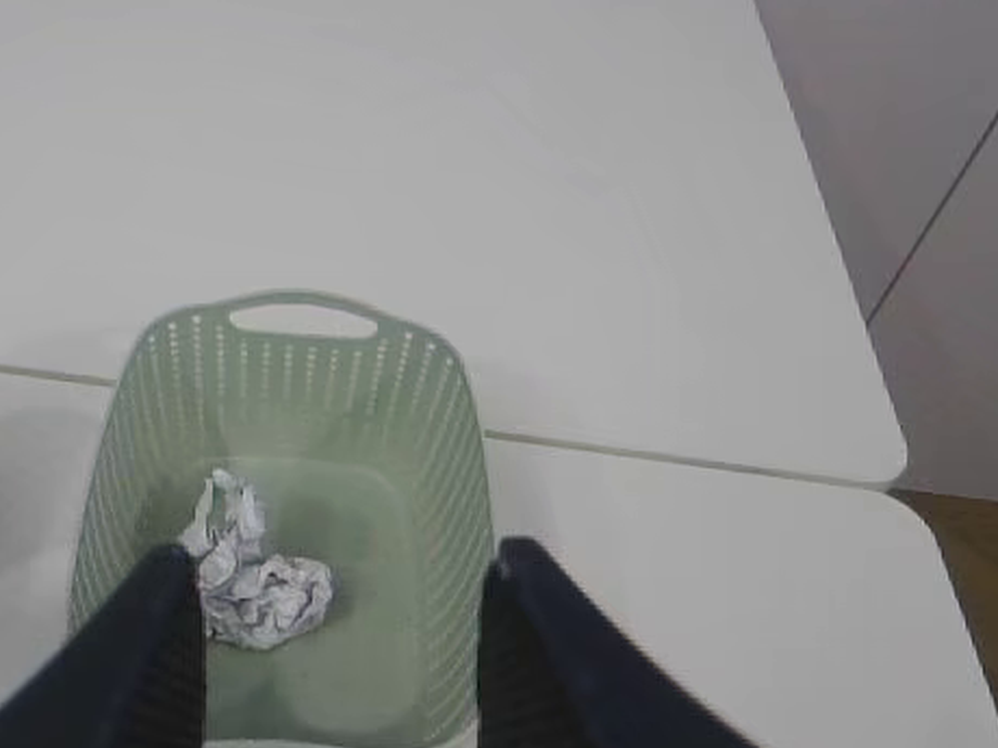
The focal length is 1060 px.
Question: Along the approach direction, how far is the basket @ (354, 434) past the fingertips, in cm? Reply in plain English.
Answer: Estimated 36.2 cm.

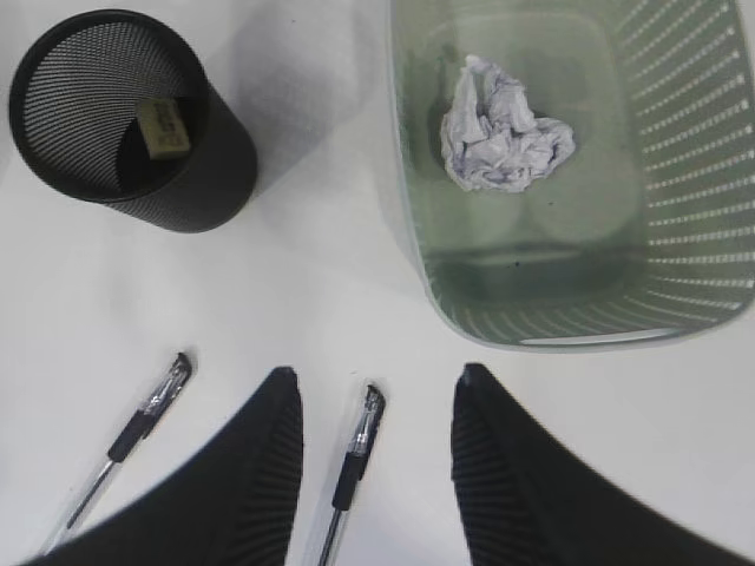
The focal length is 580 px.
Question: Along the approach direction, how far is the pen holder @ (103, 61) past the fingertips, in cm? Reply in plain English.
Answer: Estimated 19.1 cm.

